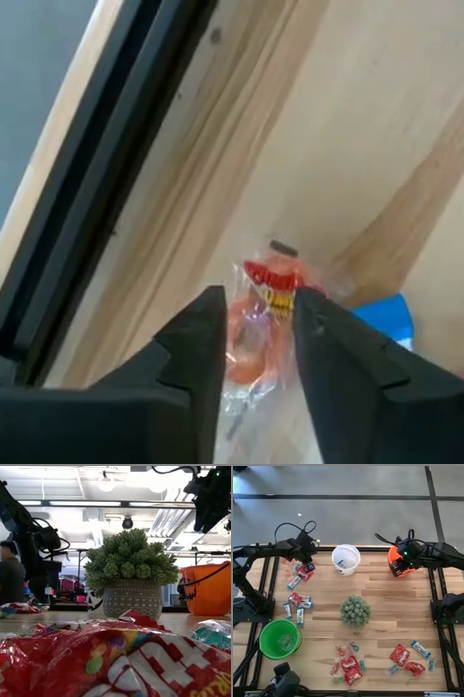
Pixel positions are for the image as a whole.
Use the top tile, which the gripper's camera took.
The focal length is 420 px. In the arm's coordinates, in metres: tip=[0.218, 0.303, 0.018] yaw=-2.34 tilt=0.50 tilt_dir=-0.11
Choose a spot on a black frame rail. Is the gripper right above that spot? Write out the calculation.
Black frame rail: at (89, 193)
Going straight down, the gripper lands at: (282, 298)
Gap right in the image ~ -0.061 m
Gap up in the image ~ 0.034 m
Image right, in the arm's axes = (cos(yaw), sin(yaw)) = (cos(-2.34), sin(-2.34)) = (-0.696, -0.718)
Image up, in the arm's axes = (-sin(yaw), cos(yaw)) = (0.718, -0.696)
Move = gap right * image right + gap up * image up = -0.061 * (-0.696, -0.718) + 0.034 * (0.718, -0.696) = (0.067, 0.020) m
Target = tip + move = (0.218, 0.303) + (0.067, 0.020) = (0.285, 0.323) m
Distance to move = sqrt(0.067**2 + 0.020**2) = 0.070 m
Lined up (within 0.02 m)? 0.070 >= 0.02, so no
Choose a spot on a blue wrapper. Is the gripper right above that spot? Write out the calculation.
Blue wrapper: at (384, 317)
Going straight down, the gripper lands at: (282, 298)
Gap right in the image ~ 0.031 m
Gap up in the image ~ -0.005 m
Image right, in the arm's axes = (cos(yaw), sin(yaw)) = (cos(-2.34), sin(-2.34)) = (-0.696, -0.718)
Image up, in the arm's axes = (-sin(yaw), cos(yaw)) = (0.718, -0.696)
Move = gap right * image right + gap up * image up = 0.031 * (-0.696, -0.718) + (-0.005) * (0.718, -0.696) = (-0.025, -0.019) m
Target = tip + move = (0.218, 0.303) + (-0.025, -0.019) = (0.193, 0.284) m
Distance to move = sqrt((-0.025)**2 + (-0.019)**2) = 0.031 m
Lined up (within 0.02 m)? 0.031 >= 0.02, so no
